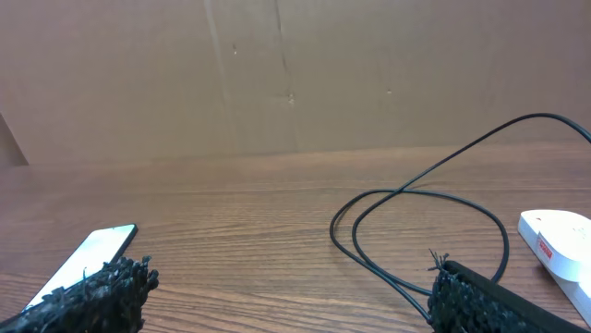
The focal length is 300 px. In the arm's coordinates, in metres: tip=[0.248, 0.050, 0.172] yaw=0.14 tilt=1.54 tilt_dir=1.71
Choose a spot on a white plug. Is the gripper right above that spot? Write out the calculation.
White plug: at (555, 230)
Going straight down, the gripper lands: below the picture
Error right in the picture: about 0.227 m
Error up in the picture: about 0.153 m
Picture right, in the arm's axes = (cos(yaw), sin(yaw)) = (cos(0.14), sin(0.14)) = (0.990, 0.140)
Picture up, in the arm's axes = (-sin(yaw), cos(yaw)) = (-0.140, 0.990)
Move = error right * picture right + error up * picture up = 0.227 * (0.990, 0.140) + 0.153 * (-0.140, 0.990) = (0.203, 0.183) m
Goal = tip + move = (0.248, 0.050) + (0.203, 0.183) = (0.451, 0.233) m
Length of the move = sqrt(0.203^2 + 0.183^2) = 0.273 m
Lined up (within 0.02 m)? 0.273 >= 0.02, so no
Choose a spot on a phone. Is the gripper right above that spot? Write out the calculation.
Phone: at (102, 249)
Going straight down, the gripper lands: below the picture
Error right in the picture: about -0.299 m
Error up in the picture: about 0.251 m
Picture right, in the arm's axes = (cos(yaw), sin(yaw)) = (cos(0.14), sin(0.14)) = (0.990, 0.140)
Picture up, in the arm's axes = (-sin(yaw), cos(yaw)) = (-0.140, 0.990)
Move = error right * picture right + error up * picture up = -0.299 * (0.990, 0.140) + 0.251 * (-0.140, 0.990) = (-0.331, 0.207) m
Goal = tip + move = (0.248, 0.050) + (-0.331, 0.207) = (-0.083, 0.257) m
Length of the move = sqrt((-0.331)^2 + 0.207^2) = 0.390 m
Lined up (within 0.02 m)? 0.390 >= 0.02, so no
